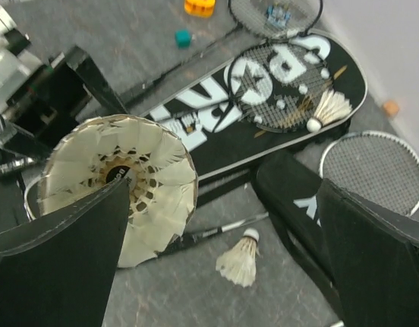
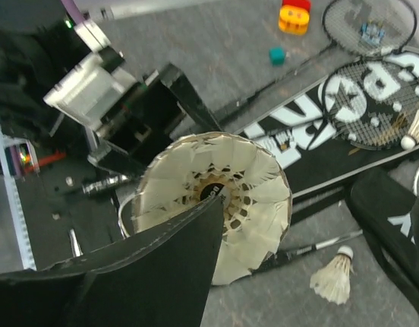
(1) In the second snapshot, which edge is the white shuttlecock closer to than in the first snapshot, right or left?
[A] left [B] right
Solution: B
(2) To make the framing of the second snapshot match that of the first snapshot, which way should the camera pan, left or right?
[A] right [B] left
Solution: A
